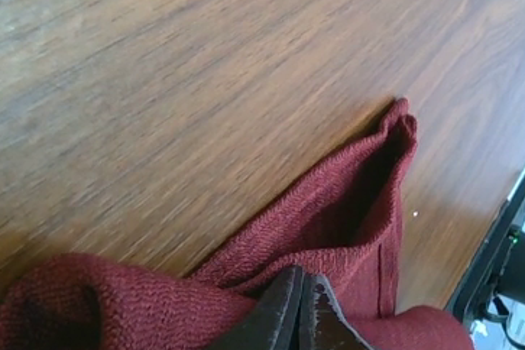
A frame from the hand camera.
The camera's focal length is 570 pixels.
Report the distance the rumpled dark red cloth napkin near [294, 250] lies ahead of the fingertips along the gripper's heading. (in inches) Answer: 0.5 inches
How far across, left or right, is the rumpled dark red cloth napkin near [294, 250] from the jaws, in inches? Answer: left by 0.1 inches
